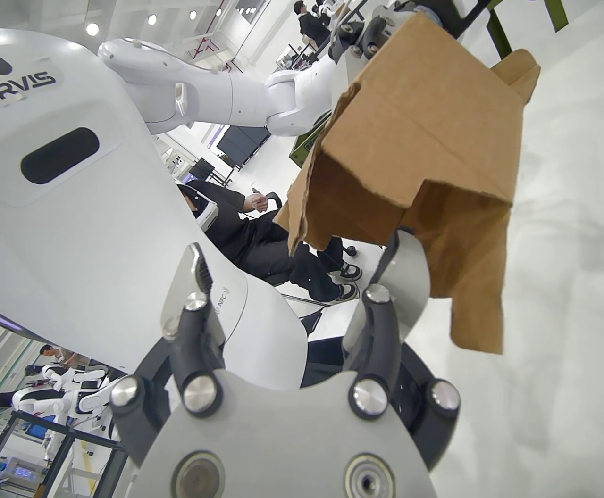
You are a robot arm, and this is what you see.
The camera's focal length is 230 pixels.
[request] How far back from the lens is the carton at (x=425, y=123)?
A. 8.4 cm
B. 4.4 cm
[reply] A.
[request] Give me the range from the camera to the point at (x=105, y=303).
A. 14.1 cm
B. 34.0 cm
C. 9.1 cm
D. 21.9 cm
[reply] D.
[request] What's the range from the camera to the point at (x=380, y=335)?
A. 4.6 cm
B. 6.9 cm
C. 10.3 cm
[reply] B.
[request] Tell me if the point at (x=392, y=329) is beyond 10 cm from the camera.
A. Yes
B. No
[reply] B.
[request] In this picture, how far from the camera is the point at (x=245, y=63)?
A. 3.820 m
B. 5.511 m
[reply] B.
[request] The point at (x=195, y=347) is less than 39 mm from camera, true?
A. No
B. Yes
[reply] A.
